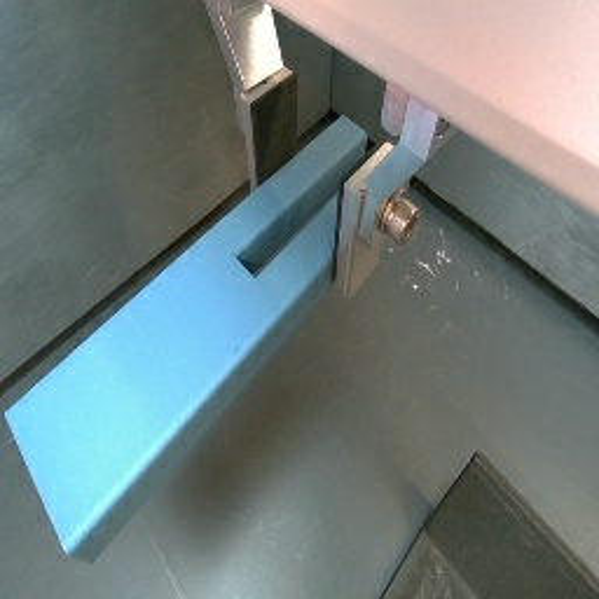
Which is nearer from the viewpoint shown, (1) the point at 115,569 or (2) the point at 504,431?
(1) the point at 115,569

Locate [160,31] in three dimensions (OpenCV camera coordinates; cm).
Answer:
(-8.9, -13.5, 24.3)

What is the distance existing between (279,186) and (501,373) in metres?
0.163

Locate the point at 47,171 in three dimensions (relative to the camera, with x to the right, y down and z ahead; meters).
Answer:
(-0.149, -0.058, 0.220)

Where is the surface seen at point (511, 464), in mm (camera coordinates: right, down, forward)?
(119, 67, 196)

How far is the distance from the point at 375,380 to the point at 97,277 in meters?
0.185

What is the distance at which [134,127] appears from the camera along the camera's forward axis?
241 millimetres

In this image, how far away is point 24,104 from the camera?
0.695 ft

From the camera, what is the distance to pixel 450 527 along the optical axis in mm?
170

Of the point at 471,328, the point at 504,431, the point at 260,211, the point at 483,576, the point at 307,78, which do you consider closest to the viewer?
the point at 260,211

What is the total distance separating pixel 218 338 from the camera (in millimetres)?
117

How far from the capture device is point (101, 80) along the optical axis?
0.752 feet

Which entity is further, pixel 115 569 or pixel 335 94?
pixel 335 94

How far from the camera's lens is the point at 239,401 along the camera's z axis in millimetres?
216

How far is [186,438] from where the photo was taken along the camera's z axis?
0.357 feet

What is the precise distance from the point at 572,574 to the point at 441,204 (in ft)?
0.615

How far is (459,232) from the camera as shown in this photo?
266mm

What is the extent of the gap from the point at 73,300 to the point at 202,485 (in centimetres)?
12.4

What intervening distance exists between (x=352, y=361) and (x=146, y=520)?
13.2 cm

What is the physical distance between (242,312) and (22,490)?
169 millimetres

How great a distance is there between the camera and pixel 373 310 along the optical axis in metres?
0.240

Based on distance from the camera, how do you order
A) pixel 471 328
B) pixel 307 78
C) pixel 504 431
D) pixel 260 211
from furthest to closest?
pixel 307 78, pixel 471 328, pixel 504 431, pixel 260 211

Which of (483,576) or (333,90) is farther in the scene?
(333,90)
